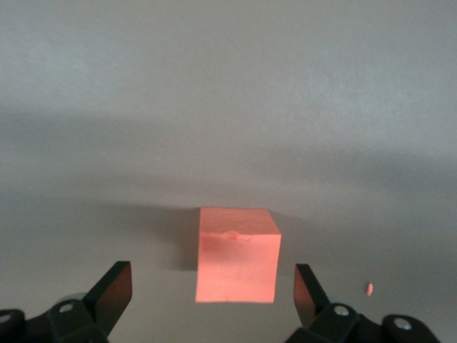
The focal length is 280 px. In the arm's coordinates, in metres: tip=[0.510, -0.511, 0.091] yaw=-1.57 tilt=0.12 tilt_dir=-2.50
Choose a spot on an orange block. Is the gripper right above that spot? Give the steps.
Orange block: at (240, 239)
Spot straight below the gripper: (212, 249)
Error right in the image ~ 0.020 m
Error up in the image ~ 0.007 m
Image right, in the arm's axes = (cos(yaw), sin(yaw)) = (cos(-1.57), sin(-1.57)) = (0.001, -1.000)
Image up, in the arm's axes = (-sin(yaw), cos(yaw)) = (1.000, 0.001)
Move = error right * image right + error up * image up = 0.020 * (0.001, -1.000) + 0.007 * (1.000, 0.001) = (0.007, -0.020) m
New position = tip + move = (0.510, -0.511) + (0.007, -0.020) = (0.517, -0.531) m
Distance to move = sqrt(0.007**2 + (-0.020)**2) = 0.021 m
Lined up (within 0.02 m)? 0.021 >= 0.02, so no
